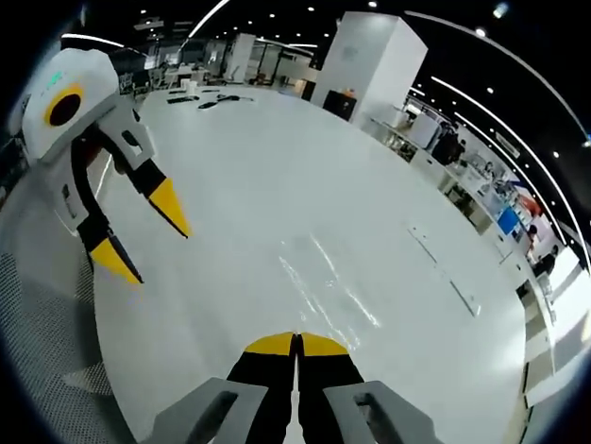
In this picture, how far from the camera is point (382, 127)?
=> Approximately 2409 mm.
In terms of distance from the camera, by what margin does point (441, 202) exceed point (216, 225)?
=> It's 432 mm farther away.
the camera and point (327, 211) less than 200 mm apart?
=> Nope
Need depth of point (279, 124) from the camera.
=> The camera is 668 mm from point (279, 124).
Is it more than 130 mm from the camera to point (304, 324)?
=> Yep
